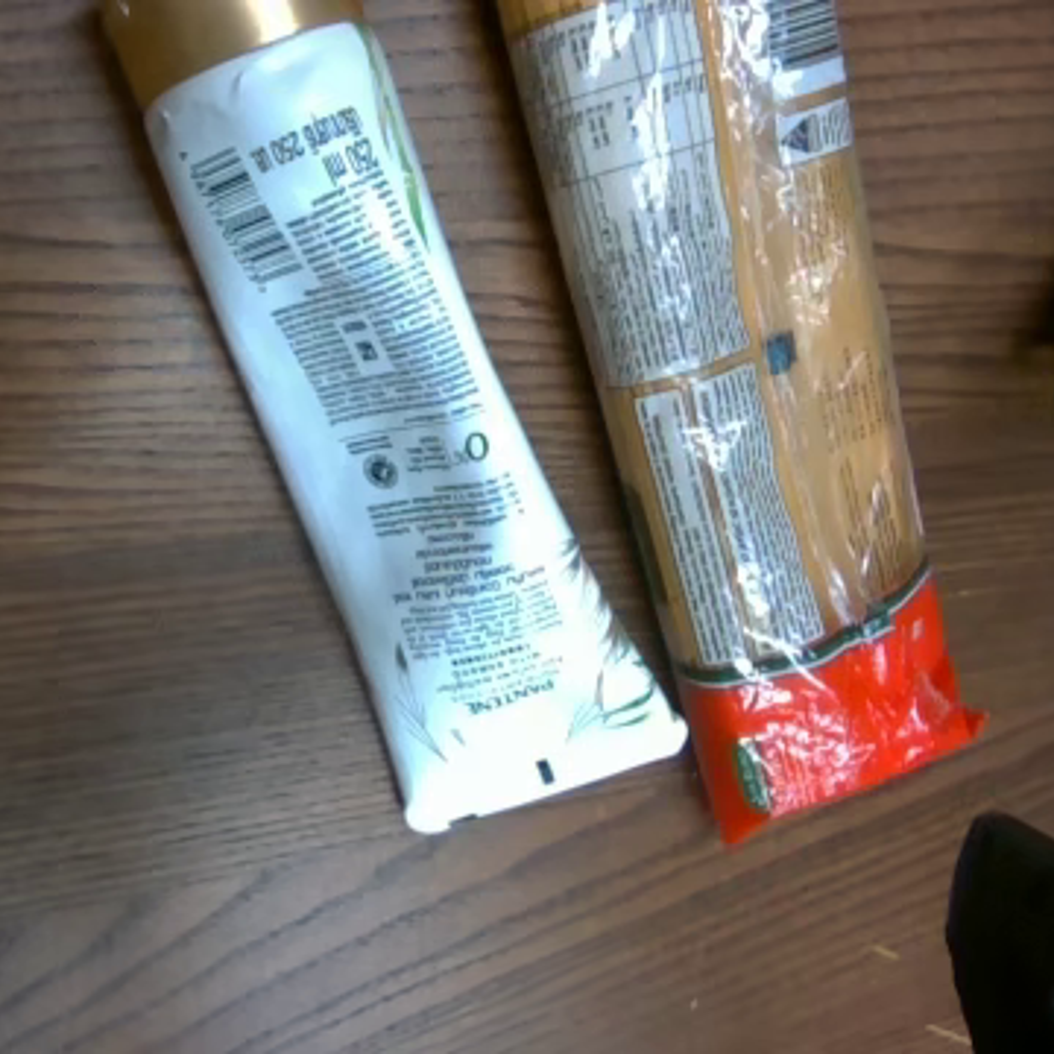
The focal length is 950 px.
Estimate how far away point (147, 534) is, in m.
0.22
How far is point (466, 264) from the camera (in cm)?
23.5
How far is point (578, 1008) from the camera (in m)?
0.29
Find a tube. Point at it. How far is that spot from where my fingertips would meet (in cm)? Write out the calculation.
Where the fingertips would meet: pixel (428, 867), depth ≈ 9.5 cm
Tube: pixel (513, 692), depth ≈ 22.4 cm
Ahead = object depth − fingertip depth = 22.4 − 9.5 = 12.9 cm
Right of the fingertips ≈ 1.9 cm
Down from the fingertips ≈ 0.4 cm
Distance = √(ahead² + right² + down²) = √(12.9² + 1.9² + 0.4²) = 13.0 cm
